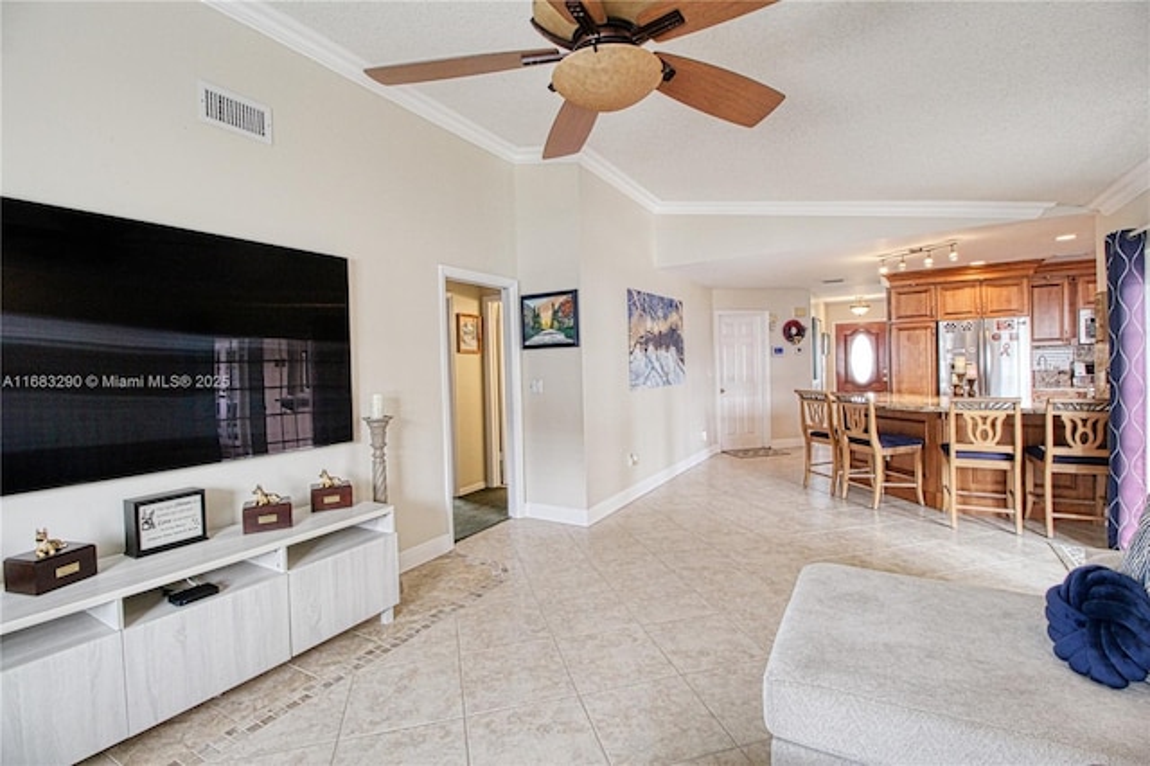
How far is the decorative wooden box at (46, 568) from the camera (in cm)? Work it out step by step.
Endpoints: (3, 580), (97, 559)
Actual span ≈ 31.5 cm
Apparent span = sqrt((97 - 3)^2 + (580 - 559)^2) = 96 px
Focal length ≈ 530 px
Depth = focal length * actual span / apparent span = 530 * 31.5 / 96 = 173.9 cm
